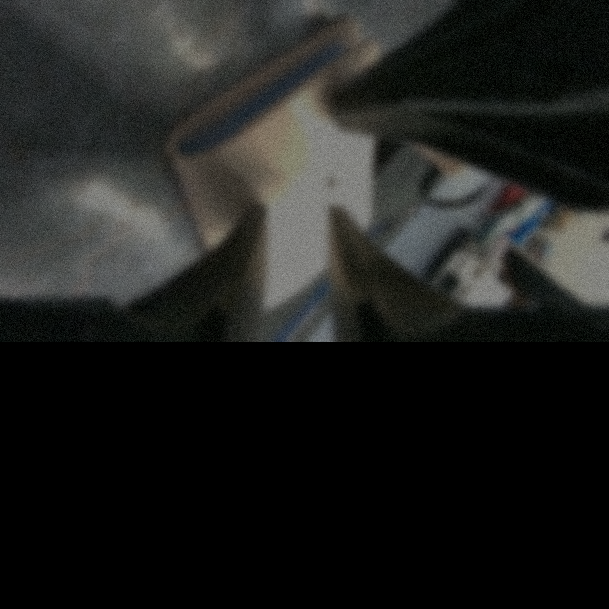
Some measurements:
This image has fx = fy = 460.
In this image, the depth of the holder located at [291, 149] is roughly 14 centimeters.
